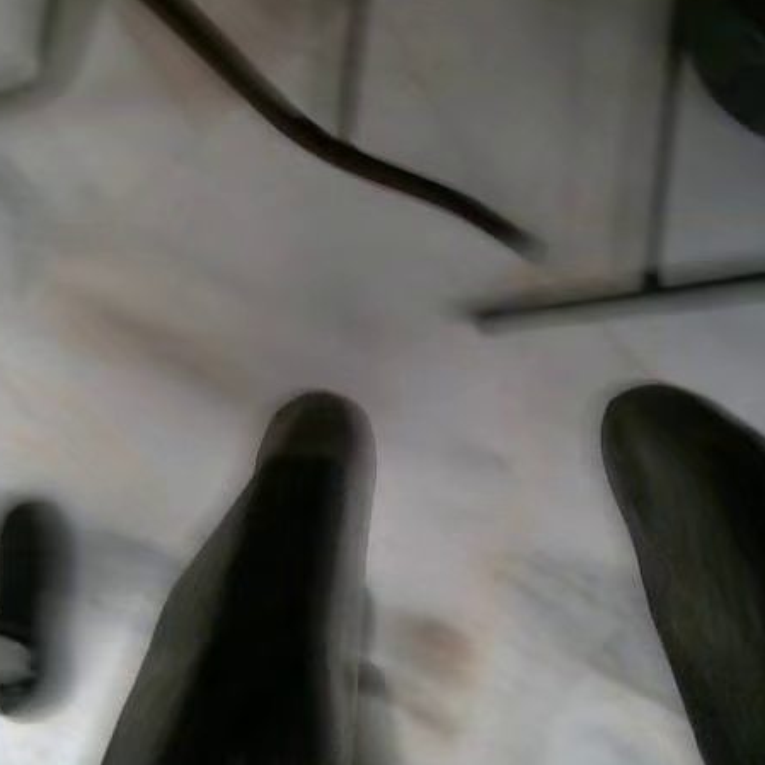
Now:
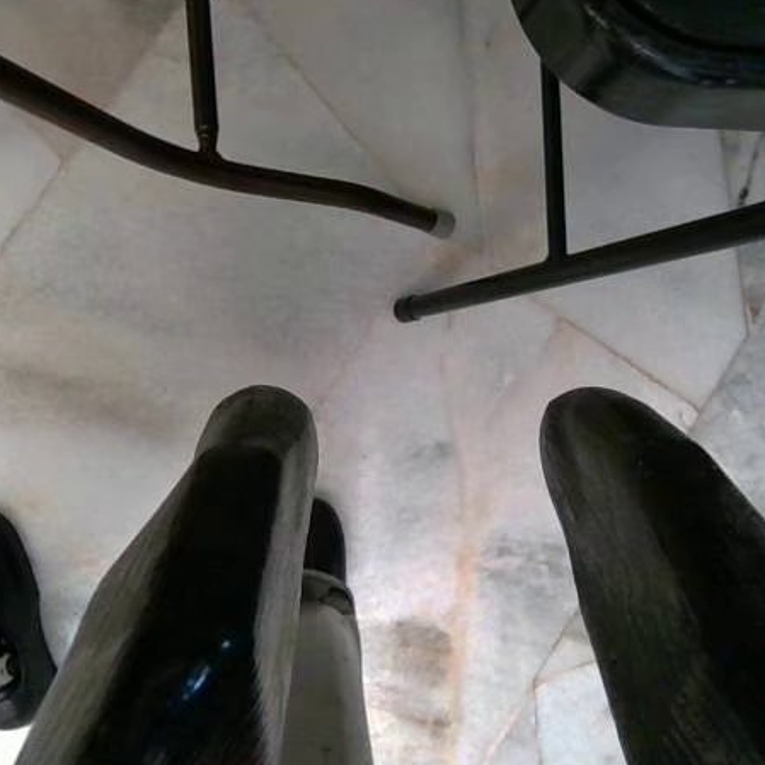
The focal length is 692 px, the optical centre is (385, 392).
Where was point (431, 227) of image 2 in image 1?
[524, 250]
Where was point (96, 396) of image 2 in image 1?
[183, 350]
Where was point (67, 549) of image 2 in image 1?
[126, 488]
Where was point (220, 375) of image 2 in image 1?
[301, 352]
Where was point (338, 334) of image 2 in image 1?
[418, 334]
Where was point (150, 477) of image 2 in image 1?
[218, 435]
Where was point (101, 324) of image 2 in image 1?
[201, 285]
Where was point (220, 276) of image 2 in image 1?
[319, 261]
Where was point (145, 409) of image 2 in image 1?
[226, 370]
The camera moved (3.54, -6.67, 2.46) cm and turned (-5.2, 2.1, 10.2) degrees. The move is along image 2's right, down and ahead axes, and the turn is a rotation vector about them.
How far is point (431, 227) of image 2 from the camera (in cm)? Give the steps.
Same point in image 1: (524, 250)
Lens distortion: small
With the camera's turn undone = (524, 250) rotated by (5.2, -2.1, -10.2) degrees = (468, 164)
Disparity in y = 164 - 227 = -63 px
Pixels from centre = 164 - 392 = -228 px
Depth = (focal length · move down - pixels from centre · move ahead) / disparity = (692 · (-6.67) - (-228) · 2.46) / (-63) = (-4615.64 - (-560.88)) / (-63) = -4054.76 / (-63) = 64.4 cm
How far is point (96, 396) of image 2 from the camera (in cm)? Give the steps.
Same point in image 1: (183, 350)
Lens distortion: small
With the camera's turn undone = (183, 350) rotated by (5.2, -2.1, -10.2) degrees = (144, 326)
Disparity in y = 326 - 396 = -70 px
Pixels from centre = 326 - 392 = -66 px
Depth = (focal length · move down - pixels from centre · move ahead) / disparity = (692 · (-6.67) - (-66) · 2.46) / (-70) = (-4615.64 - (-162.36)) / (-70) = -4453.28 / (-70) = 63.6 cm
